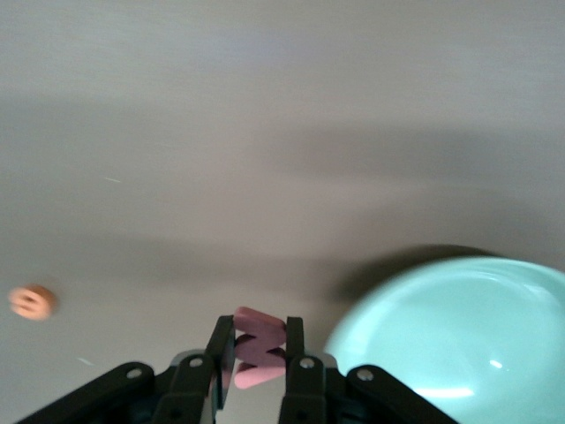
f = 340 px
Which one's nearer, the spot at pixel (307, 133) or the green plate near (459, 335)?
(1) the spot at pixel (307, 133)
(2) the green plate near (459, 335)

(1) the spot at pixel (307, 133)

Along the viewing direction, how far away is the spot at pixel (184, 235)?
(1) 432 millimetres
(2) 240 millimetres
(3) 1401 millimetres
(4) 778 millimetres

(2) 240 millimetres

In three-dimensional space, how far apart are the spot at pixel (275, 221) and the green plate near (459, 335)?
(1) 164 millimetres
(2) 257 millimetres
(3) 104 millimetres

(1) 164 millimetres

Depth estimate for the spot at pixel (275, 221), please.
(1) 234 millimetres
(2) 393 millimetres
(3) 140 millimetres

(1) 234 millimetres

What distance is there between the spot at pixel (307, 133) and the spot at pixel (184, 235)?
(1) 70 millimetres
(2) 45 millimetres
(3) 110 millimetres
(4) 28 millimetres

(3) 110 millimetres

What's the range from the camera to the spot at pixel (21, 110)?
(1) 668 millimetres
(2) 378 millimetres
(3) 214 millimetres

(3) 214 millimetres

